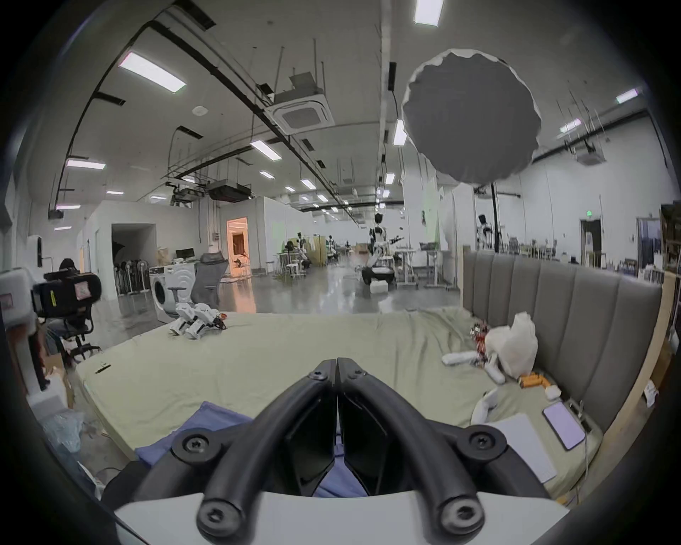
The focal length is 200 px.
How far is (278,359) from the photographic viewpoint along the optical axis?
2.404ft

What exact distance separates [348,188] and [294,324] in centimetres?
730.4

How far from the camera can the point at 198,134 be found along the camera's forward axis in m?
4.481

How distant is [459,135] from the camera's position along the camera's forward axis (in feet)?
2.800

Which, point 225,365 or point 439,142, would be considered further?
point 439,142

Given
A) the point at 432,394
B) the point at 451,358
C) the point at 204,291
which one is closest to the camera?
the point at 432,394

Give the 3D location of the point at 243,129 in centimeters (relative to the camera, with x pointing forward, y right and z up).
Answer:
(473.0, -301.2, 442.2)

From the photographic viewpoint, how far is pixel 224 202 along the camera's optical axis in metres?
6.935

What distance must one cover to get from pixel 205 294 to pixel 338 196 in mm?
6495

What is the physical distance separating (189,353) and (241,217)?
7381mm

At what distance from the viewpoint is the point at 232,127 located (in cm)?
454.1

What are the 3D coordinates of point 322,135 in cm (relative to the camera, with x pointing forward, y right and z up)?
(605.5, -65.3, 486.0)

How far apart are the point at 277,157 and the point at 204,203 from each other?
3996 millimetres

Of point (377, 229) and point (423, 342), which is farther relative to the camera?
point (377, 229)

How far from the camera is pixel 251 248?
22.930ft

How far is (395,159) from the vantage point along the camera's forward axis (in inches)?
247.38

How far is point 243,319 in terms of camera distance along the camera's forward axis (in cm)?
120.2

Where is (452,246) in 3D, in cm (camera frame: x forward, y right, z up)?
(344.0, 210.3, 50.4)

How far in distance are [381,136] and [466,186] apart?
401.8cm

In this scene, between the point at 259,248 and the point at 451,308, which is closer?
the point at 451,308

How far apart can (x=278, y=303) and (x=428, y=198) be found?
3.900 m

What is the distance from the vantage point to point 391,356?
716 millimetres

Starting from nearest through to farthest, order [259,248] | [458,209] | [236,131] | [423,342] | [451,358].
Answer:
[451,358] < [423,342] < [458,209] < [236,131] < [259,248]
